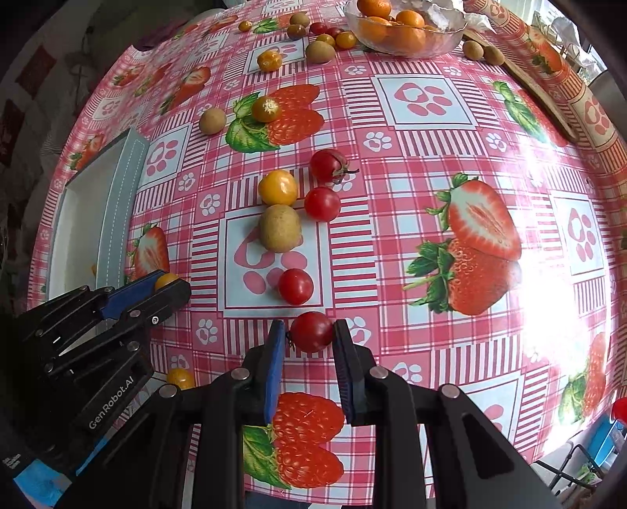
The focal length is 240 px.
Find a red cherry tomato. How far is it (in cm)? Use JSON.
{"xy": [294, 287], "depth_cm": 12.5}
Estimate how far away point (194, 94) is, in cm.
20.9
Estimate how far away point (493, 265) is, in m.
0.113
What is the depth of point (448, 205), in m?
0.126
